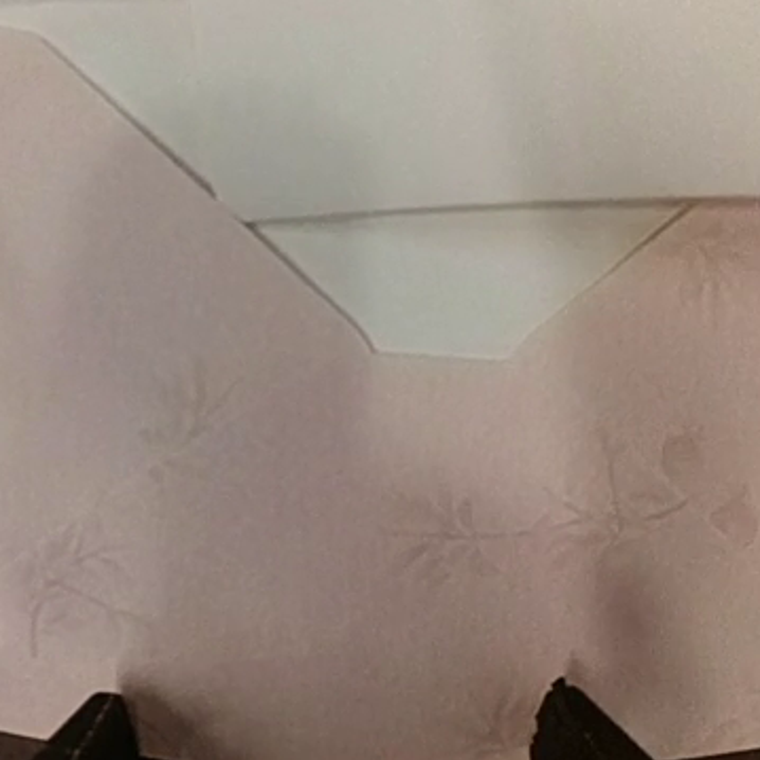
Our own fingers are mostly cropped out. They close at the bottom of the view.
Prompt: What's the remaining forward stroke to the paper at 335,555?
Response: Still 12 mm.

Prompt: the move, not forward, that aims the claw at the paper at 335,555?
Response: The offset is 0 mm left and 24 mm up.

